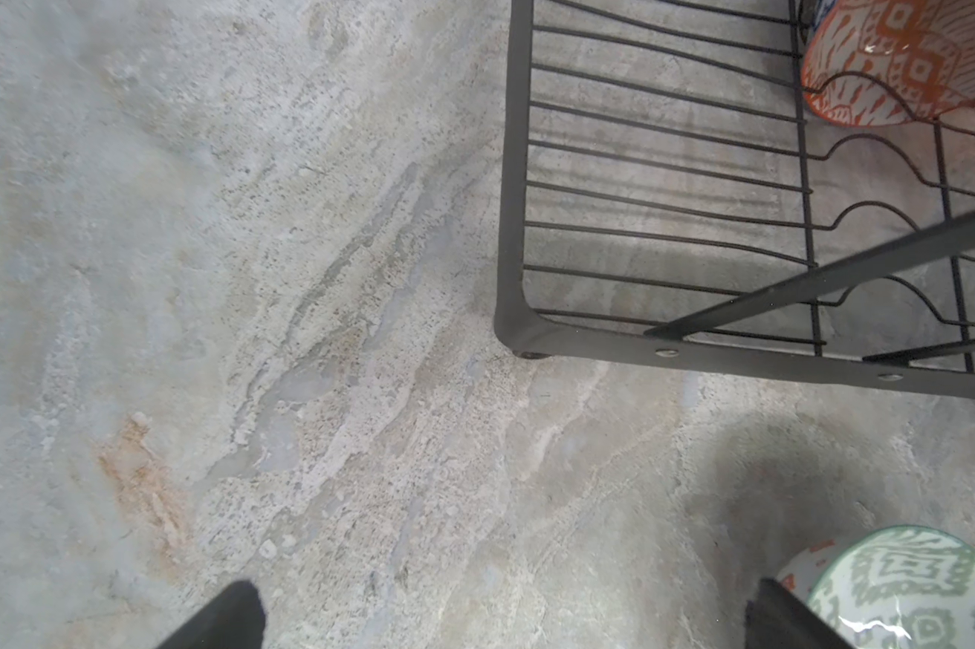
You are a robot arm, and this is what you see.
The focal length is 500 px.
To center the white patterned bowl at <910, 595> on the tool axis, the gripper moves 17.6 centimeters to the right and 11.1 centimeters down.
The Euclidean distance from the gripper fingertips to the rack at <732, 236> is 21.7 centimeters.
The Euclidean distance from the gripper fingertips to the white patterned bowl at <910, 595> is 22.3 centimeters.
